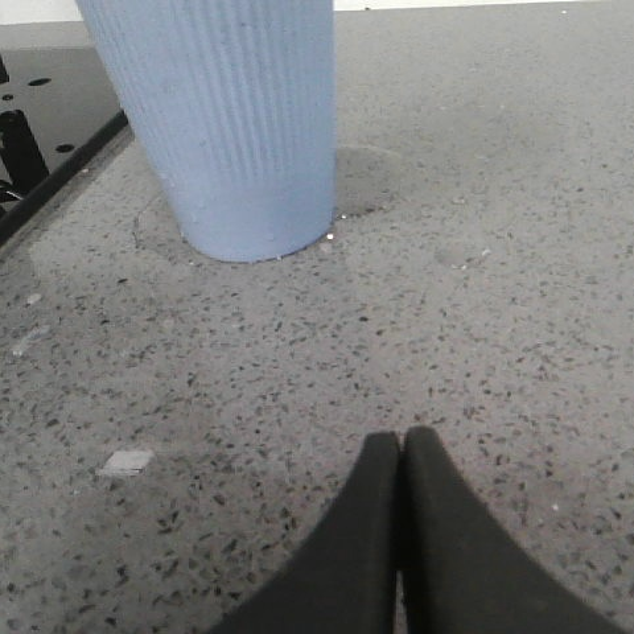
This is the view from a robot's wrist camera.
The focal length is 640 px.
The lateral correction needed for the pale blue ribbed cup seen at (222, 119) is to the left.
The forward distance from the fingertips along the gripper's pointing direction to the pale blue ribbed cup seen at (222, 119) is 0.10 metres.
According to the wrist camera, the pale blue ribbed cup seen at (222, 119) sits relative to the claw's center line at 0.05 metres up.
